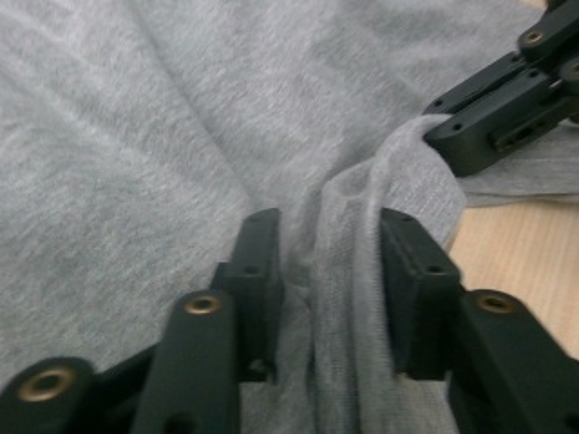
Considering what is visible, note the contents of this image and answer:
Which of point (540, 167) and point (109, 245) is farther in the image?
point (540, 167)

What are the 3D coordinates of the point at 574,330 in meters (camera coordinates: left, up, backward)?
(-0.094, -0.037, -0.128)

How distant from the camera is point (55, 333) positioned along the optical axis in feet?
0.267

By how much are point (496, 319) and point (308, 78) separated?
119mm

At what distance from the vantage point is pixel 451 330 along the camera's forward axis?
0.073m

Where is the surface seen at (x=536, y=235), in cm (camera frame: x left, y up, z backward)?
(-9.2, -0.7, -14.6)

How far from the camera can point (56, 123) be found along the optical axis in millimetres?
106

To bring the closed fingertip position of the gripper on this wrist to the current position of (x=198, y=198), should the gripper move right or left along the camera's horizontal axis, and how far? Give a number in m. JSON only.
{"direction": "left", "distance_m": 0.035}

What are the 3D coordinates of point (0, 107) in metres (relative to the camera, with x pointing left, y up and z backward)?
(0.076, 0.029, -0.103)

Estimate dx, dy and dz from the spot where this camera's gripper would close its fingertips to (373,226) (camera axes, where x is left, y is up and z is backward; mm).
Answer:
(-11, 5, 19)

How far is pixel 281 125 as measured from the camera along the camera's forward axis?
0.152 metres

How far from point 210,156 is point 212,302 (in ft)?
0.189

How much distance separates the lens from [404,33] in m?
0.187

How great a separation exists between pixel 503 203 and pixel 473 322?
10.5 centimetres

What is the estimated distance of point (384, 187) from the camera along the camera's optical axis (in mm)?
105

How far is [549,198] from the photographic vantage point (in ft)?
0.497

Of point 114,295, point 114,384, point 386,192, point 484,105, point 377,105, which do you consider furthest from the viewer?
point 377,105

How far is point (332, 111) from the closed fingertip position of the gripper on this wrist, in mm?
60

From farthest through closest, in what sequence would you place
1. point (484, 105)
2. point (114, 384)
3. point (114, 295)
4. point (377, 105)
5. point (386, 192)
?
point (377, 105) > point (484, 105) > point (386, 192) > point (114, 295) > point (114, 384)

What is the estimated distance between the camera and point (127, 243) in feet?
0.339

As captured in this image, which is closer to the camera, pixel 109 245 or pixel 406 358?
pixel 406 358

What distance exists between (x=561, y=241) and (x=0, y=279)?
17.4cm

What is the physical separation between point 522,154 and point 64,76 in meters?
0.167

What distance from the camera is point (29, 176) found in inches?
4.18

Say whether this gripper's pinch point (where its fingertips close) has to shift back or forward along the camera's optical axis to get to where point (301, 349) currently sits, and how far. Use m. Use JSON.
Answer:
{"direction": "back", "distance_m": 0.020}

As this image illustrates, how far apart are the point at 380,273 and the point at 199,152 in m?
0.066

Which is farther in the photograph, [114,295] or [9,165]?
[9,165]
